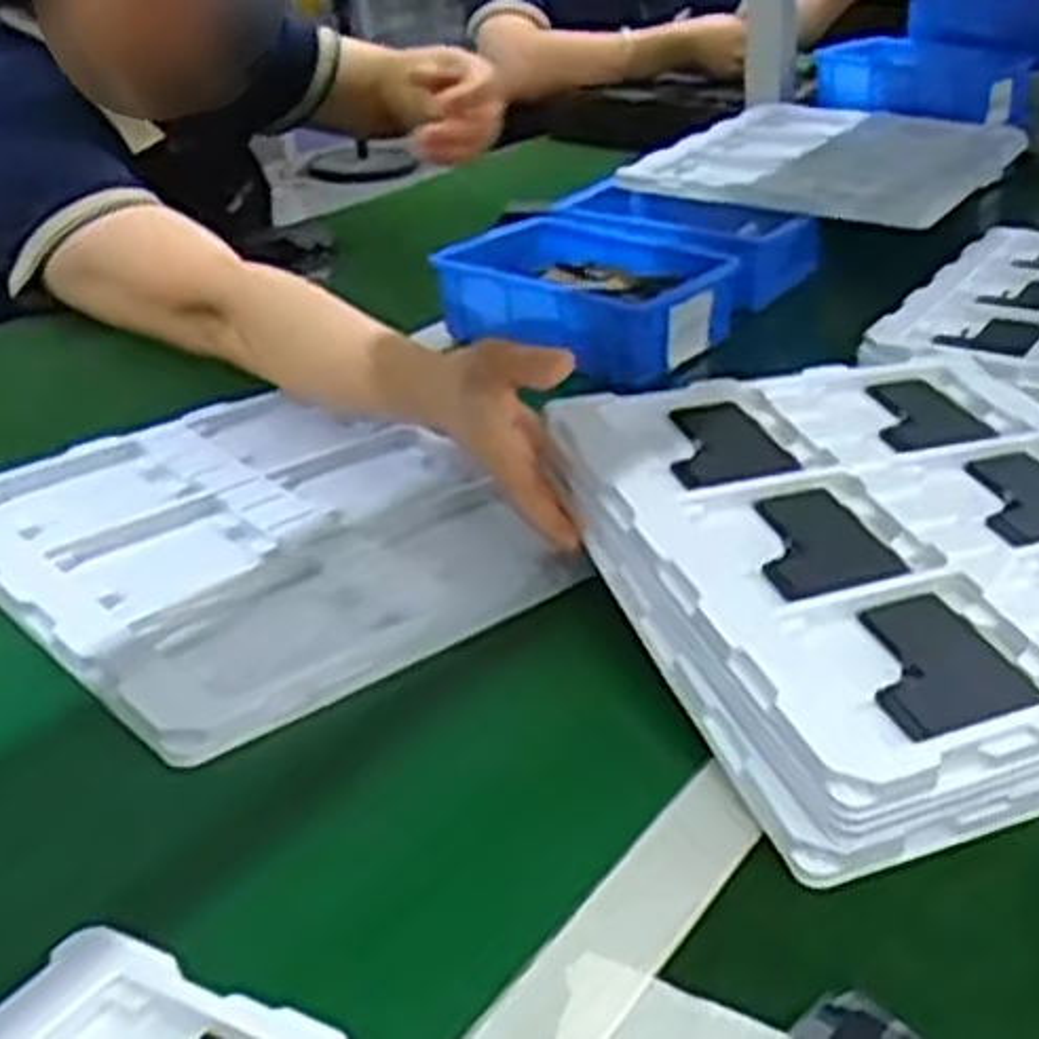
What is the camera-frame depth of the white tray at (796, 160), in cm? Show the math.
Edge pixels: (616, 181), (1026, 136)
Real size across the line of sight ≈ 39.1 cm
Apparent size = √((1026 − 616)² + (181 − 136)²) = 412 px
Focal length ≈ 1380 px
Distance from the camera = focal length × real size / apparent size = 1380 × 39.1 / 412 = 131.0 cm
